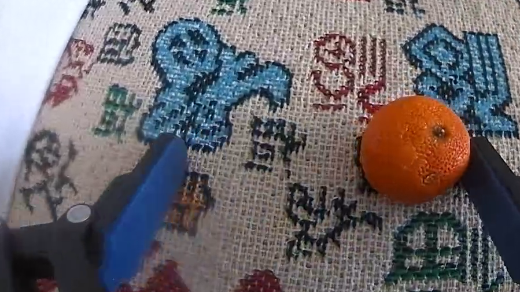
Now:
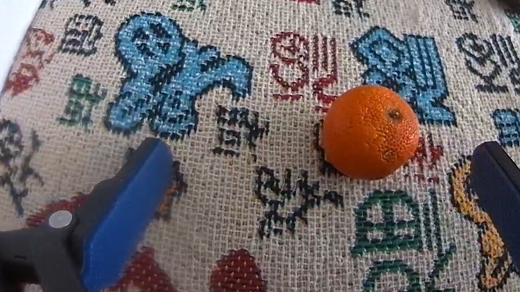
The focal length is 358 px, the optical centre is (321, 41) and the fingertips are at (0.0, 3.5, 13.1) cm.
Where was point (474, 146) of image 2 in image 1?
out of view
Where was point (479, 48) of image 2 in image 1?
out of view
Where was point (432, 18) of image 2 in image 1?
[495, 12]
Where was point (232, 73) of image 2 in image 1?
[271, 81]
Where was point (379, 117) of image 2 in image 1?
[421, 135]
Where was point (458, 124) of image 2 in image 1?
out of view
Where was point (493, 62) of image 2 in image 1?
out of view
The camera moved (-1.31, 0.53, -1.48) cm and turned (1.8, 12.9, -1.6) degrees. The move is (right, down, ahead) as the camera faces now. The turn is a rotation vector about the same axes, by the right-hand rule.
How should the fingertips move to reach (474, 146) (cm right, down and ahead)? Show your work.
In image 1: out of view, so can't triangulate
Estimated depth ≈ 14.0 cm
Right of the camera ≈ 6.6 cm
Down from the camera ≈ 4.5 cm
From the fingertips = (right, down, depth) - fingertips = (6.6, 4.5, 14.0) - (0.0, 3.5, 13.1) = (6.6, 1.0, 0.9) cm
Would closing now pinch that exact spot? no
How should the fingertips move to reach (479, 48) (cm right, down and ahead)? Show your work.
In image 1: out of view, so can't triangulate
Estimated depth ≈ 17.9 cm
Right of the camera ≈ 8.5 cm
Down from the camera ≈ 0.4 cm
From the fingertips = (right, down, depth) - fingertips = (8.5, 0.4, 17.9) - (0.0, 3.5, 13.1) = (8.5, -3.1, 4.8) cm
Would closing now pinch that exact spot? no
